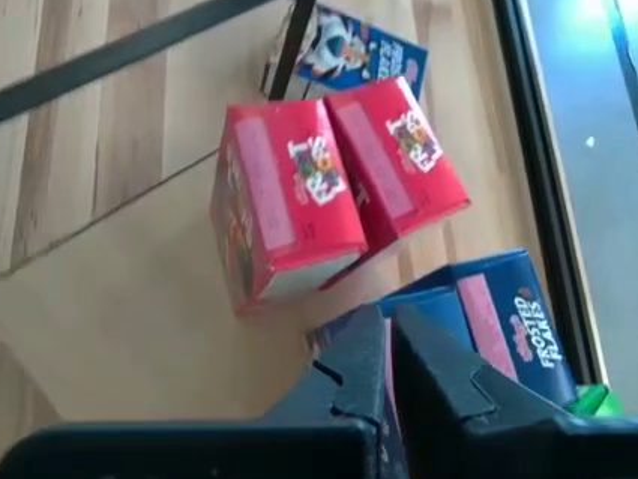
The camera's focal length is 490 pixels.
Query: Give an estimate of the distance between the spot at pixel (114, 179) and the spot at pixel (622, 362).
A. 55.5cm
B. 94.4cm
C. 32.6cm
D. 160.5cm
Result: D
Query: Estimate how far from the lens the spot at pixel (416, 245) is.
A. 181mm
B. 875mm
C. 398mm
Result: C
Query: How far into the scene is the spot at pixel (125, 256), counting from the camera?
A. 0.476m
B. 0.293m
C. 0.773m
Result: B
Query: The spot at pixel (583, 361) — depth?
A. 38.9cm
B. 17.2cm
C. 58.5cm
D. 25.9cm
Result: A
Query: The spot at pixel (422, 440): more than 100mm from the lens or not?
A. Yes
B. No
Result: B
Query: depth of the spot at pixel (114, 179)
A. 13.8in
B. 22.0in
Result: A
